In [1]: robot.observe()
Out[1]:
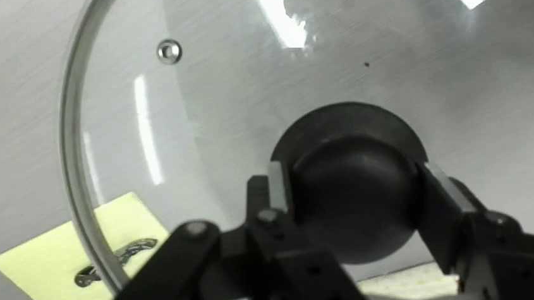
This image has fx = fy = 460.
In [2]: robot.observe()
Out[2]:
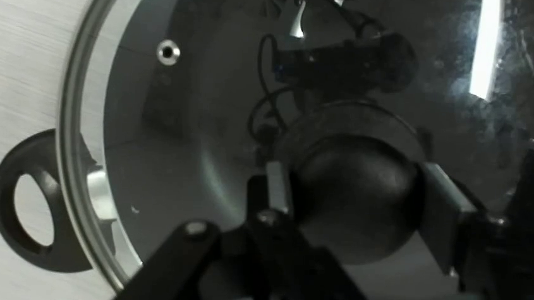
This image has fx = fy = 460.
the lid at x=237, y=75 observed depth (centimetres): 21
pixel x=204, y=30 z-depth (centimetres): 21
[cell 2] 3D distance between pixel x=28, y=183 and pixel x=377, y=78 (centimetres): 31
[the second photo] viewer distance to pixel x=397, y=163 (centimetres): 16
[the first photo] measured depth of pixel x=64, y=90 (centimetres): 21
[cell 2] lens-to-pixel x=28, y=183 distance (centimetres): 39
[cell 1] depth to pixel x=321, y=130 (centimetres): 16
